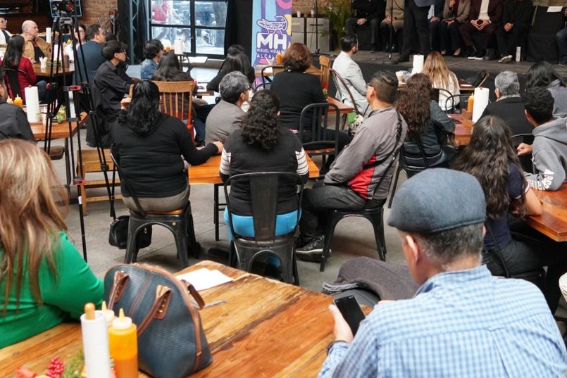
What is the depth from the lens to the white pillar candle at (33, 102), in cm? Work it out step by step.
Edges: (30, 85), (33, 123)
Physical size parallel to the image plane ≈ 29.1 cm
Size in the image = √((33 − 30)² + (123 − 85)²) = 38 px
Focal length ≈ 700 px
Distance from the camera = focal length × physical size ÷ size in the image = 700 × 29.1 ÷ 38 = 536.1 cm
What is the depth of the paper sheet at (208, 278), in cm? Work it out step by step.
Edges: (177, 276), (232, 279)
Physical size parallel to the image plane ≈ 18.0 cm
Size in the image = √((232 − 177)² + (279 − 276)²) = 55 px
Distance from the camera = focal length × physical size ÷ size in the image = 700 × 18.0 ÷ 55 = 229.1 cm
